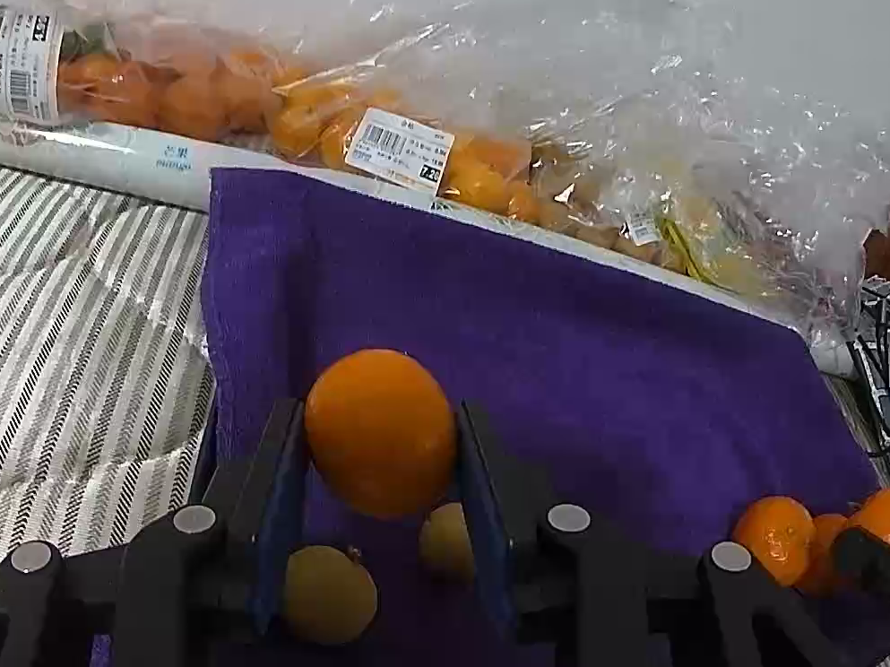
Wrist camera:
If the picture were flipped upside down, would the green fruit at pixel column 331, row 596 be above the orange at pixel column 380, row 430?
yes

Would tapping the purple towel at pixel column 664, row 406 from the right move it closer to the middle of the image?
yes

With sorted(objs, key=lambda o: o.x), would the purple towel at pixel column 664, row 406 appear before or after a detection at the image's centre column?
after

